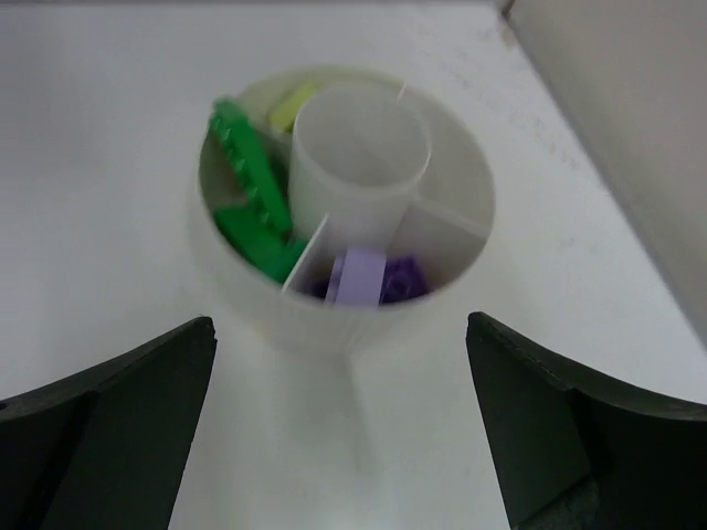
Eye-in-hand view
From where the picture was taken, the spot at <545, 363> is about 0.10 meters away.
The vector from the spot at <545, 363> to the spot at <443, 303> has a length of 0.20 meters.
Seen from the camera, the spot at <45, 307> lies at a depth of 0.25 meters.
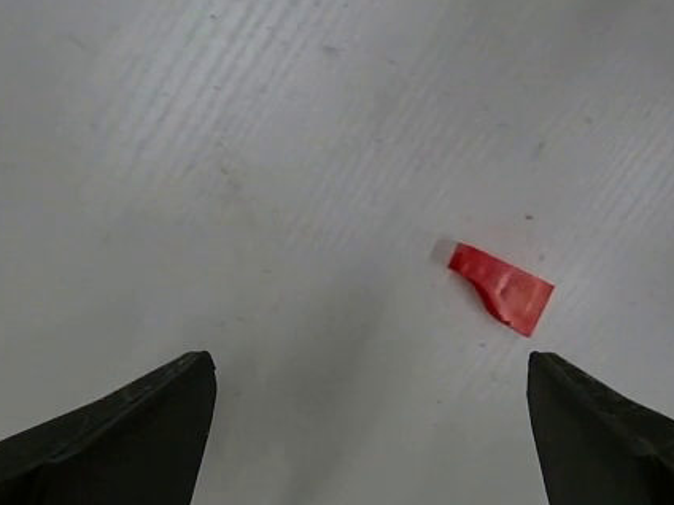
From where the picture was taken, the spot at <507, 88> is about 0.20 meters away.
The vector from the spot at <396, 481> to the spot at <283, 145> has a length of 0.12 meters.
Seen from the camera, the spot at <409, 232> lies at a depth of 0.21 meters.
